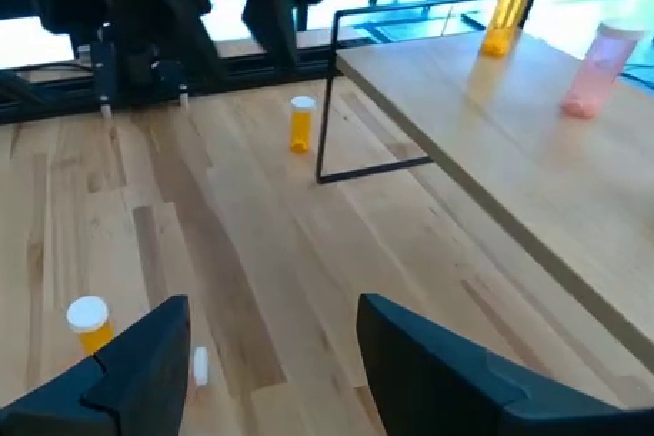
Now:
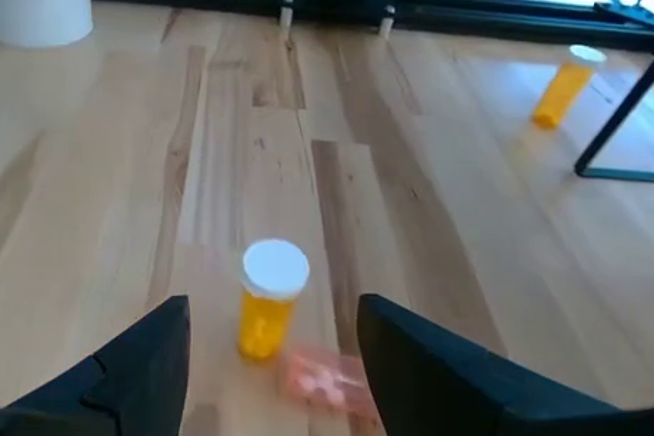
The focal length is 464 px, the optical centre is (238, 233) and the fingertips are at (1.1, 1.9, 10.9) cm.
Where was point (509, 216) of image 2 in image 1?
[271, 226]
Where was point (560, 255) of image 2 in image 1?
[303, 245]
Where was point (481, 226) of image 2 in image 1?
[252, 239]
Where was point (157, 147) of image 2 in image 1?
[20, 247]
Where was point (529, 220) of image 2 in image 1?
[283, 226]
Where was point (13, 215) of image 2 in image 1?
out of view
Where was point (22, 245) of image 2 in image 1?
out of view
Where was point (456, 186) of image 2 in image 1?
[235, 215]
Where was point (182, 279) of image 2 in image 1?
[49, 335]
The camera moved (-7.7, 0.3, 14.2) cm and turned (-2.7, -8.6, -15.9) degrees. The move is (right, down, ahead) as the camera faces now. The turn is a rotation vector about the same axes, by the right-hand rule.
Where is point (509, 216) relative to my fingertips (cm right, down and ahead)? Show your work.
In image 1: (271, 226)
Lens distortion: small
Without the rotation = (271, 226) rotated by (2.7, 8.6, 15.9) degrees = (345, 223)
Disparity in x = 345 - 509 = -164 px
Pixels from centre = 345 - 238 = 107 px
Depth = (focal length * move right - pixels from centre * move ahead) / disparity = (464 * (-7.7) - 107 * 14.2) / (-164) = (-3572.8 - 1519.4) / (-164) = -5092.2 / (-164) = 31.0 cm
Right of the camera = (x - centre x) * depth / focal length = (509 - 238) * 31.0 / 464 = 18.1 cm
Down from the camera = (y - centre y) * depth / focal length = (216 - 233) * 31.0 / 464 = -1.1 cm
Offset = (right, down, depth) - fingertips = (18.1, -1.1, 31.0) - (1.1, 1.9, 10.9) = (17.0, -3.0, 20.1) cm
Is that point where the fingertips would close? no
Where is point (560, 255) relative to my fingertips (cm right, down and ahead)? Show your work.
In image 1: (303, 245)
Lens distortion: small
Without the rotation = (303, 245) rotated by (2.7, 8.6, 15.9) degrees = (372, 251)
Disparity in x = 372 - 560 = -188 px
Pixels from centre = 372 - 238 = 134 px
Depth = (focal length * move right - pixels from centre * move ahead) / disparity = (464 * (-7.7) - 134 * 14.2) / (-188) = (-3572.8 - 1902.8) / (-188) = -5475.6 / (-188) = 29.1 cm
Right of the camera ~ 20.4 cm
Down from the camera ~ 1.4 cm
Offset = (right, down, depth) - fingertips = (20.4, 1.4, 29.1) - (1.1, 1.9, 10.9) = (19.3, -0.5, 18.2) cm
Is that point where the fingertips would close? no
